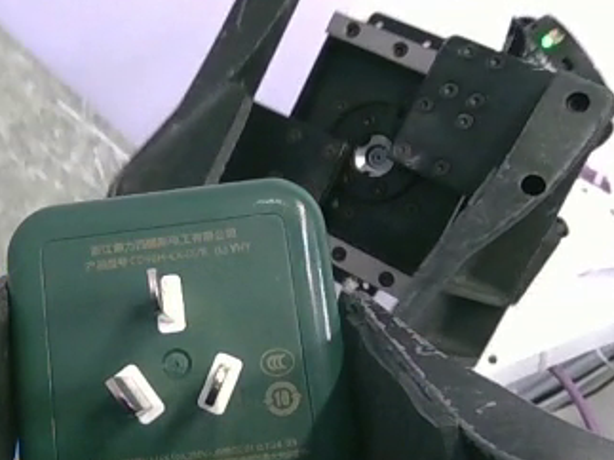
The plug at (175, 383) sits 12.1 centimeters from the camera.
The point at (381, 274) sits 28.2 centimeters from the camera.
From where the picture was taken, the point at (293, 373) is about 12.4 centimeters away.
By my estimate, the point at (16, 213) is 56.9 centimeters from the camera.
The camera is separated from the point at (447, 308) by 23.6 centimeters.
